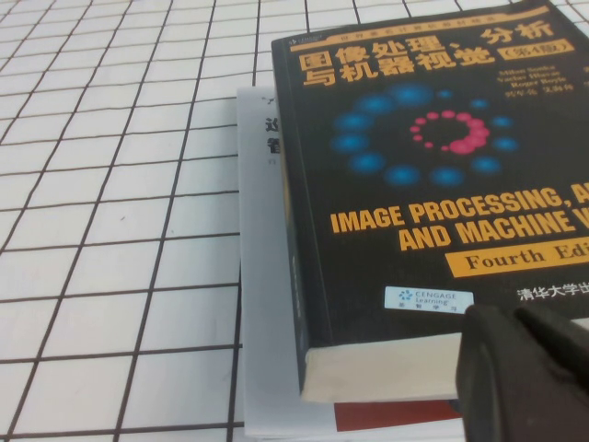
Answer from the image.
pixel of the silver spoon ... no silver spoon visible
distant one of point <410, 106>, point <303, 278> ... point <410, 106>
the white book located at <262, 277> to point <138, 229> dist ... 104 mm
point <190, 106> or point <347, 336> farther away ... point <190, 106>
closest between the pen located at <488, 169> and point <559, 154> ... no pen visible
